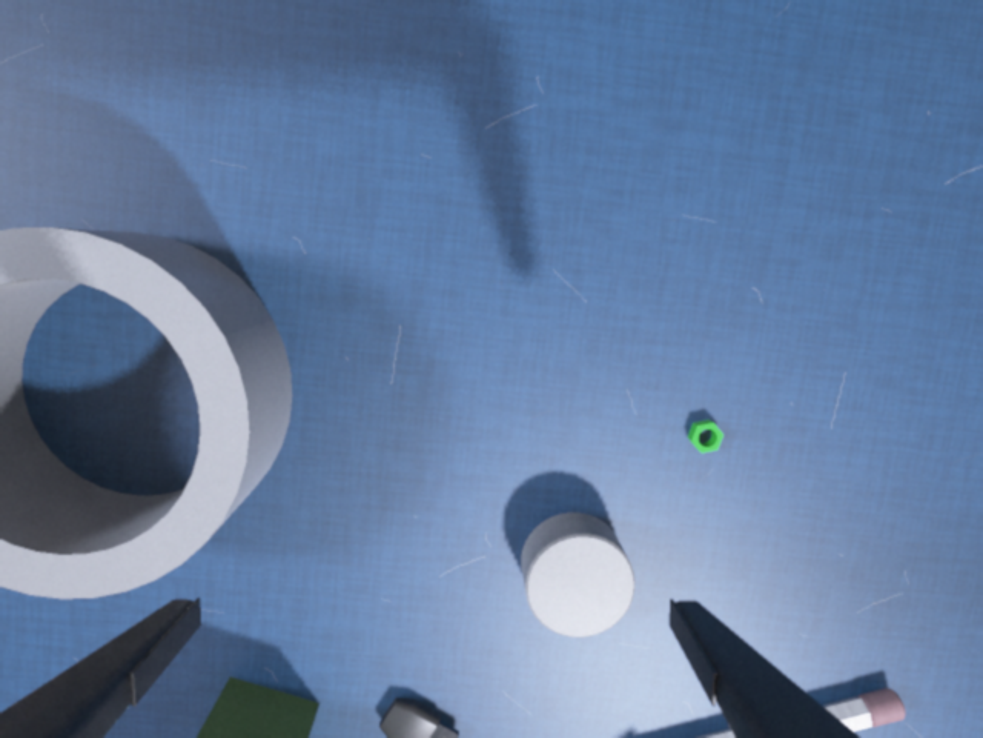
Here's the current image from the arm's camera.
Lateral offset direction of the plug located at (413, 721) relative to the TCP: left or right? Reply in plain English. To bring the tool in line with the plug located at (413, 721), nudge it left.
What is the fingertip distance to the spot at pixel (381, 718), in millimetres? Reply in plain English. The spot at pixel (381, 718) lies roughly 126 mm from the fingertips.
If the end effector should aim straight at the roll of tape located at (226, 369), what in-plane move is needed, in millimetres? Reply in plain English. The gripper is lined up with the roll of tape located at (226, 369) once it moves 58 mm to the left and 50 mm up.
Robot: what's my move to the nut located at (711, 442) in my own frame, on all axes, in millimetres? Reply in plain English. In the end effector's own frame, reaching the nut located at (711, 442) takes a move of 90 mm to the right, 18 mm up and 87 mm forward.
